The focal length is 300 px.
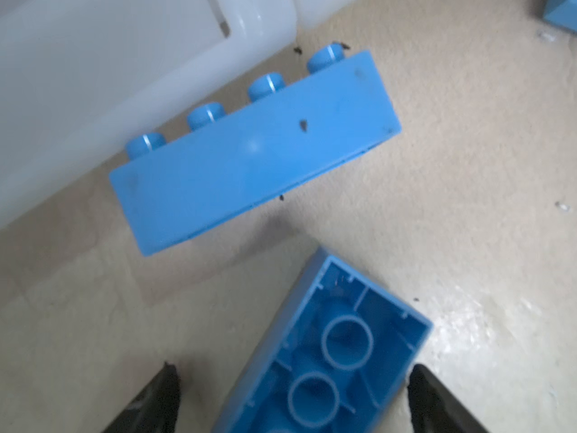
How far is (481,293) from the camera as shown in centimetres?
10.0

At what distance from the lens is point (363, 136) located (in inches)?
2.61

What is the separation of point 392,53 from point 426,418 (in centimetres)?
10.6

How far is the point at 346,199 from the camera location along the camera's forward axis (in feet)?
0.32

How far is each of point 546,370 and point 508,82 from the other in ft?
0.30

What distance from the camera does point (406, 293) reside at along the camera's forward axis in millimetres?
100

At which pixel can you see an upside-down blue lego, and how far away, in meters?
(313, 393), 0.079 meters

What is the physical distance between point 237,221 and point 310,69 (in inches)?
1.91

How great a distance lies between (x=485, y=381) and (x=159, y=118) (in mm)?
124

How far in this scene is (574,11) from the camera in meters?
0.09

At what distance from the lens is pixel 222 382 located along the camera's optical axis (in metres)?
0.10

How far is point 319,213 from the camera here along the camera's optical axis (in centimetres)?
9.9

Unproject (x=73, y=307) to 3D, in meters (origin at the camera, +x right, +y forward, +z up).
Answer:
(-0.068, 0.099, -0.027)

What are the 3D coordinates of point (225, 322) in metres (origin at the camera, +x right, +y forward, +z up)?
(-0.020, 0.100, -0.032)

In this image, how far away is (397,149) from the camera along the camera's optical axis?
0.10m
